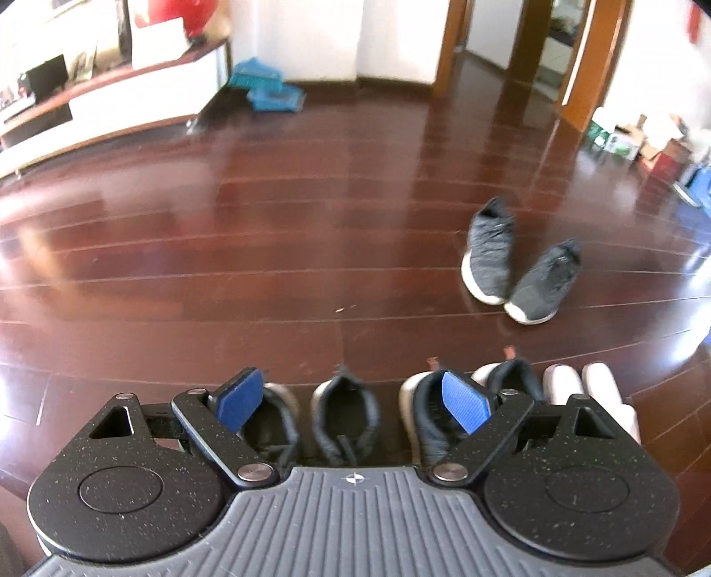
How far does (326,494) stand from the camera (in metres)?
0.055

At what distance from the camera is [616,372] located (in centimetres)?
54.7

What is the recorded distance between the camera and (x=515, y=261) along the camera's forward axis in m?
0.726

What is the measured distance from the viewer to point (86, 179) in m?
0.866

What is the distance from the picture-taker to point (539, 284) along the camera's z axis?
1.965 feet

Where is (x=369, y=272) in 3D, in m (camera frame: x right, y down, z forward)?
(0.024, -0.053, 0.667)

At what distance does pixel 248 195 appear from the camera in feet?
2.639

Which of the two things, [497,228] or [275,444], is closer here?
[275,444]

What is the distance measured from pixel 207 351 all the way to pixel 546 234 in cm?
88.3

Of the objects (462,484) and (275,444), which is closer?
(462,484)

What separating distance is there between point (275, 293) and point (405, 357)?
0.880 ft

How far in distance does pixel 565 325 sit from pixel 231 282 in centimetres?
70.5

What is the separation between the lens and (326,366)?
53.5 centimetres

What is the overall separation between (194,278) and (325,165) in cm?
51.2

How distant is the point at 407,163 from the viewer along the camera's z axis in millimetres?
959

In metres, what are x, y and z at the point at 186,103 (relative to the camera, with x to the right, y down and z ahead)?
(-0.631, -0.723, 0.947)

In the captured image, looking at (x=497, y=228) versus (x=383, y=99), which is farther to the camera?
(x=383, y=99)

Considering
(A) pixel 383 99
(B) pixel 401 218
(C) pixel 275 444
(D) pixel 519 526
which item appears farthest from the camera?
(A) pixel 383 99

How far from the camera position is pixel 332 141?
1014 millimetres

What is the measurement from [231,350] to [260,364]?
0.060 metres

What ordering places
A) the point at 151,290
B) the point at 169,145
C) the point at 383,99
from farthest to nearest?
the point at 383,99 → the point at 169,145 → the point at 151,290

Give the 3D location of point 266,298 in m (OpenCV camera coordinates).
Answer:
(-0.170, 0.000, 0.607)

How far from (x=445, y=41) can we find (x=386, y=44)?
0.303 metres
